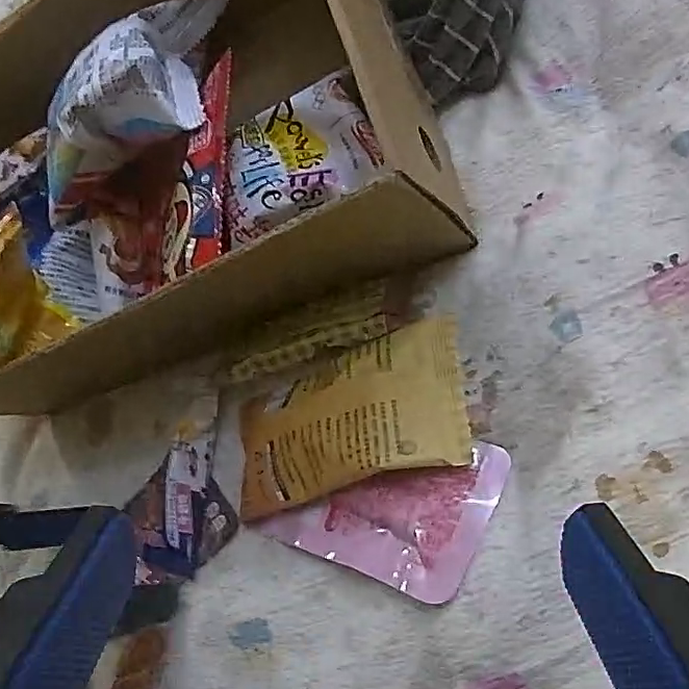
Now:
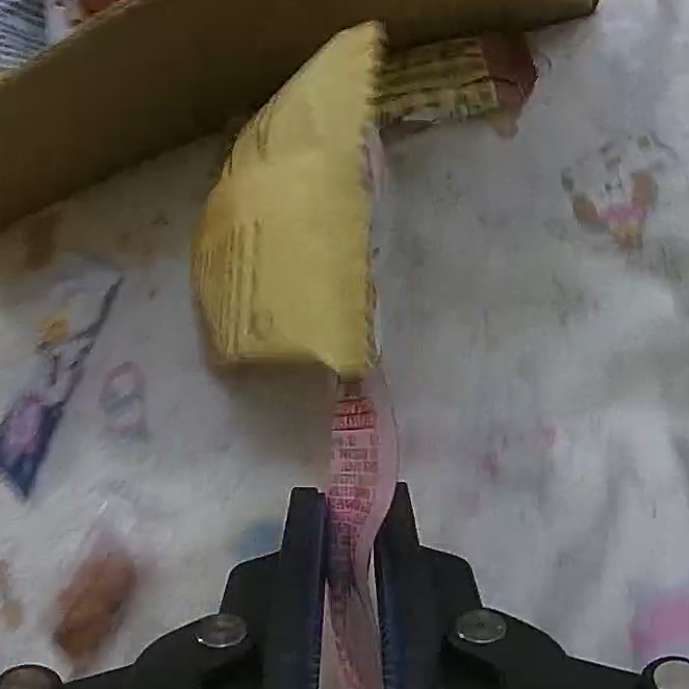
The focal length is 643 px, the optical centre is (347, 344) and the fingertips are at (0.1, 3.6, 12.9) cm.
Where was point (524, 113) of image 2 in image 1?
[410, 336]
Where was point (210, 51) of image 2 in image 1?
[205, 311]
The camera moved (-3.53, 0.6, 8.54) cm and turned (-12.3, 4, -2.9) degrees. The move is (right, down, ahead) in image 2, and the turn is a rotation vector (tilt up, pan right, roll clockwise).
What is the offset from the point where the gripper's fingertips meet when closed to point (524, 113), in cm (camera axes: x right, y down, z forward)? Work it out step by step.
In image 1: (410, 336)
Lens distortion: too large to triangulate
Depth by eye ≈ 15.7 cm
Right of the camera ≈ 4.6 cm
Down from the camera ≈ -6.1 cm
From the fingertips = (right, down, depth) - fingertips = (4.6, -6.1, 15.7) - (0.1, 3.6, 12.9) = (4.5, -9.7, 2.8) cm
Between the fingers? no
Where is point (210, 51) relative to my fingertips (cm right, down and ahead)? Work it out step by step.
In image 1: (205, 311)
Lens distortion: too large to triangulate
Depth by eye ≈ 14.6 cm
Right of the camera ≈ -3.4 cm
Down from the camera ≈ -7.3 cm
From the fingertips = (right, down, depth) - fingertips = (-3.4, -7.3, 14.6) - (0.1, 3.6, 12.9) = (-3.5, -10.9, 1.7) cm
Between the fingers? no
